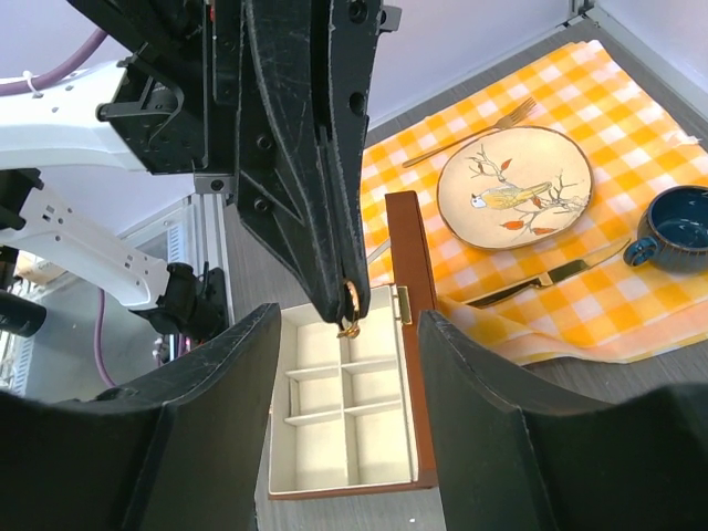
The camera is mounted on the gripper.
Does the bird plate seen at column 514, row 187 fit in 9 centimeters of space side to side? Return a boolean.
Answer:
False
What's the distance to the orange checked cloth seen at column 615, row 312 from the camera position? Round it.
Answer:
Approximately 47 centimeters.
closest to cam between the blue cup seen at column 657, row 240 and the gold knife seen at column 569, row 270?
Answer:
The blue cup.
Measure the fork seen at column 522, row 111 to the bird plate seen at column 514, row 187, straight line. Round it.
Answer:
Somewhere around 15 centimeters.
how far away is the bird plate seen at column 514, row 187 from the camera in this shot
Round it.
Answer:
59 centimeters or so.
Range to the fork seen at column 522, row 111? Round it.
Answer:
About 65 centimeters from the camera.
